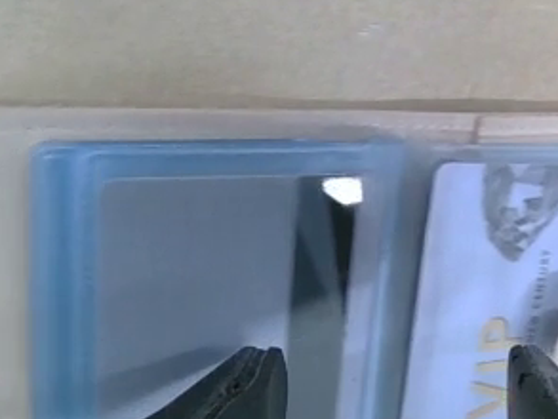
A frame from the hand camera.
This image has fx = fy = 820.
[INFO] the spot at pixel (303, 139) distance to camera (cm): 16
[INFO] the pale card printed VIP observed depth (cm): 18
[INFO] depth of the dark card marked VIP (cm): Dark card marked VIP not visible
